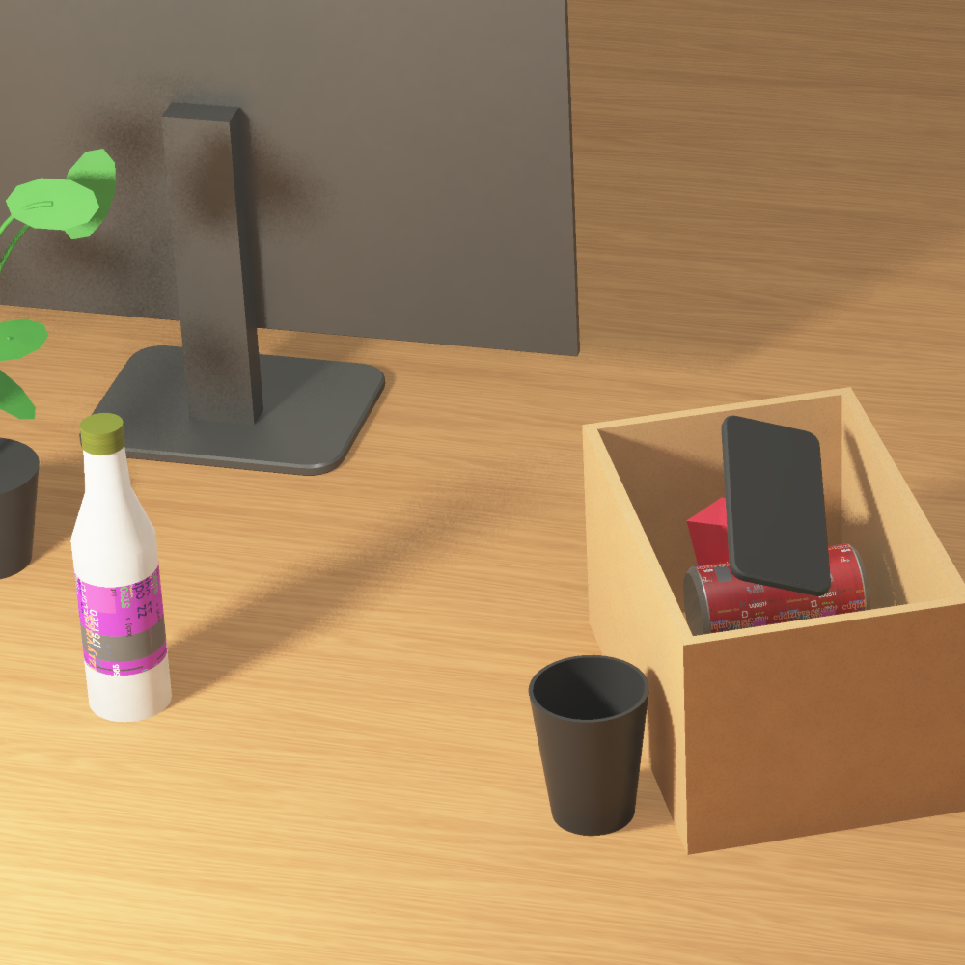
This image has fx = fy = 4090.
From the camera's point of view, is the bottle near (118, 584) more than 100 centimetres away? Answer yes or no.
Yes
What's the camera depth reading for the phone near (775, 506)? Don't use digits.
Two hundred eighty-seven centimetres
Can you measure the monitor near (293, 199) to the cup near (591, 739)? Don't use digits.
Sixty-four centimetres
